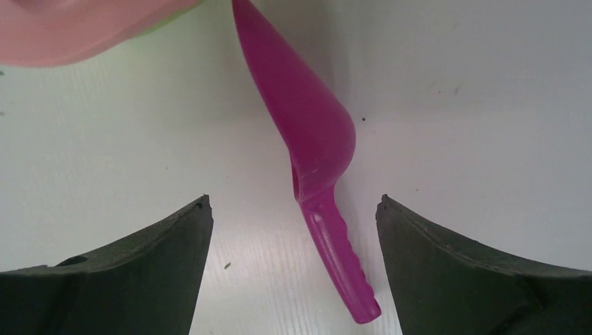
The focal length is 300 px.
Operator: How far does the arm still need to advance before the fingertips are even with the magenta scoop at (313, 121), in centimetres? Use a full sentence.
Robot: The gripper's remaining advance to be level with the magenta scoop at (313, 121) is 3.4 cm.
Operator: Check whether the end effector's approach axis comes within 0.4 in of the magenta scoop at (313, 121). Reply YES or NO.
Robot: NO
